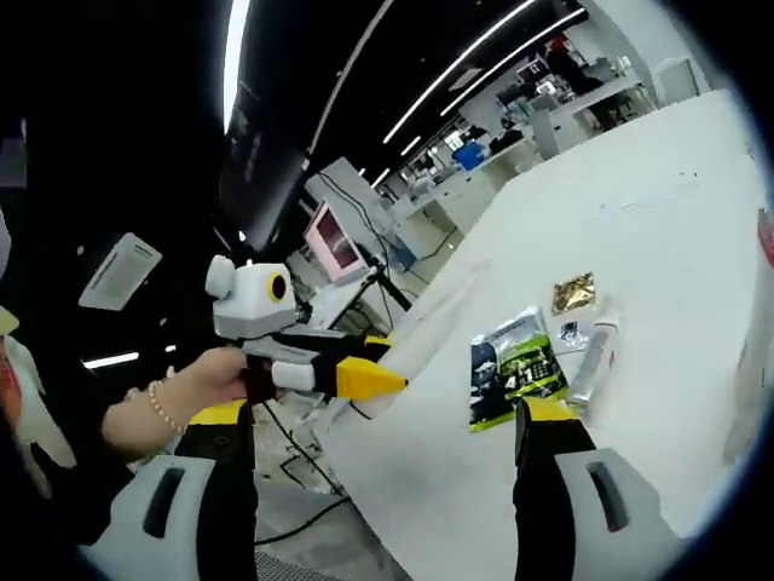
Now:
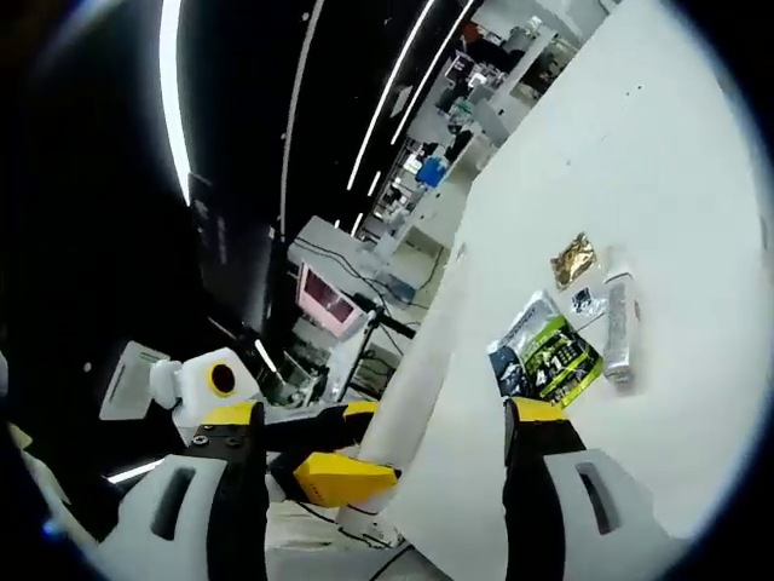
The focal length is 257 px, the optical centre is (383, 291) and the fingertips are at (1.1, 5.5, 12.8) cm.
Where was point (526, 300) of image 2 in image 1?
[521, 310]
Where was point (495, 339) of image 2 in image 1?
[481, 333]
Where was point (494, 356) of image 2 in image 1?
[475, 348]
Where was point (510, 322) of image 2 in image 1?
[500, 324]
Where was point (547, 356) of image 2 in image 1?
[522, 366]
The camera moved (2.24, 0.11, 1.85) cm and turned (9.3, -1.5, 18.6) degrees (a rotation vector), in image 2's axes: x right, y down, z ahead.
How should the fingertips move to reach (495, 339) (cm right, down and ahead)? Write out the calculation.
Same point in image 1: (481, 333)
Lens distortion: too large to triangulate
Depth ≈ 33.7 cm
Right of the camera ≈ 16.0 cm
Down from the camera ≈ 6.8 cm
Offset = (right, down, depth) - fingertips = (16.0, 6.8, 33.7) - (1.1, 5.5, 12.8) = (14.9, 1.3, 20.9) cm
Would closing now pinch that exact spot? no
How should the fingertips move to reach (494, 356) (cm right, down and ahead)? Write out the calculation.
Same point in image 1: (475, 348)
Lens distortion: too large to triangulate
Depth ≈ 31.5 cm
Right of the camera ≈ 14.9 cm
Down from the camera ≈ 8.7 cm
Offset = (right, down, depth) - fingertips = (14.9, 8.7, 31.5) - (1.1, 5.5, 12.8) = (13.8, 3.2, 18.7) cm
Would closing now pinch that exact spot? no
